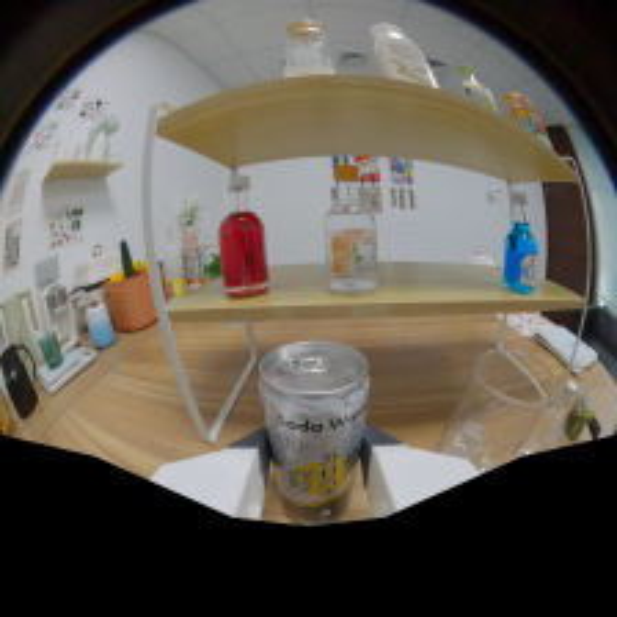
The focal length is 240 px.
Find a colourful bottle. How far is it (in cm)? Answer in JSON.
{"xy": [241, 232], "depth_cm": 16.9}
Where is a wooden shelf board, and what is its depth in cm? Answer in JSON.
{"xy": [406, 290], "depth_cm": 18.0}
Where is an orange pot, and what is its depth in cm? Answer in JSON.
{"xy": [130, 301], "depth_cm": 51.3}
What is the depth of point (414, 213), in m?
1.761
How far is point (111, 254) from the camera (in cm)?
57.5
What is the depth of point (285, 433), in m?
0.098
